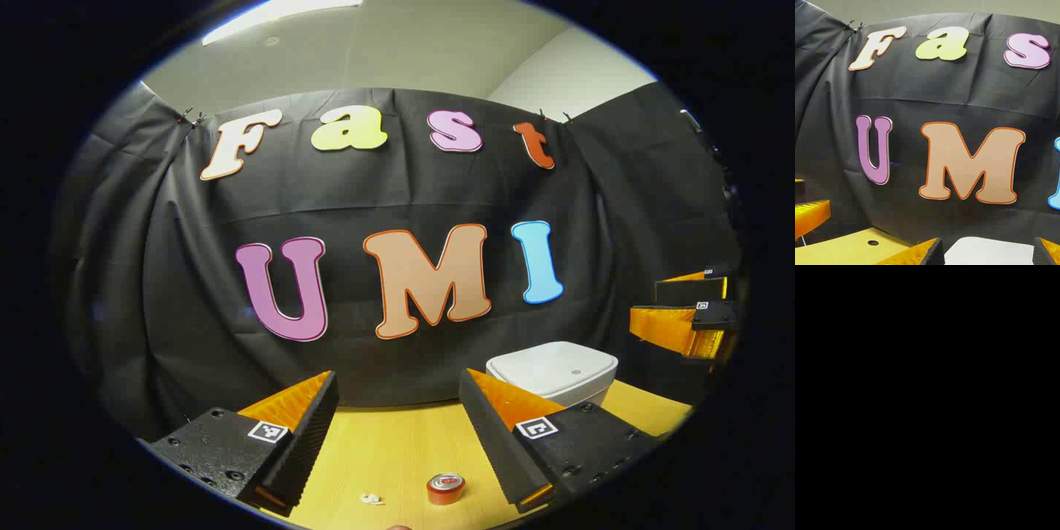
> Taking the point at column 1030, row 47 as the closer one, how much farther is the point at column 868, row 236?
roughly 139 mm
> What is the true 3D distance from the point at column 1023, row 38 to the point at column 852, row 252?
roughly 1215 mm
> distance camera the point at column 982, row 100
roughly 605 mm
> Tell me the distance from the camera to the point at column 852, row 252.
roughly 570 mm
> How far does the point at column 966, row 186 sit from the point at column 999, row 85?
roughly 412 mm
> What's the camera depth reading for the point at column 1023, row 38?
roughly 615 mm
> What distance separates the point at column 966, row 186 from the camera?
roughly 576 mm
